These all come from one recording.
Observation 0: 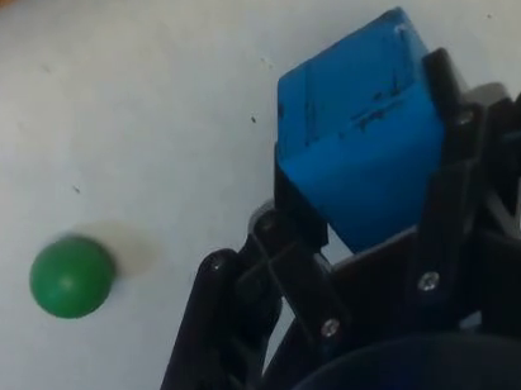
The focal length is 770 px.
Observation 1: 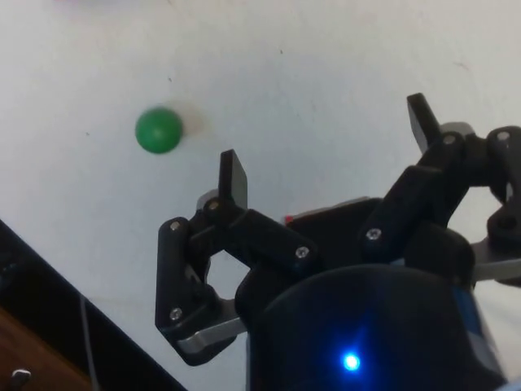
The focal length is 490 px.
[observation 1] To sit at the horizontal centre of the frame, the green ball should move right.
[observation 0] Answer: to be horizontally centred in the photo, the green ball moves right.
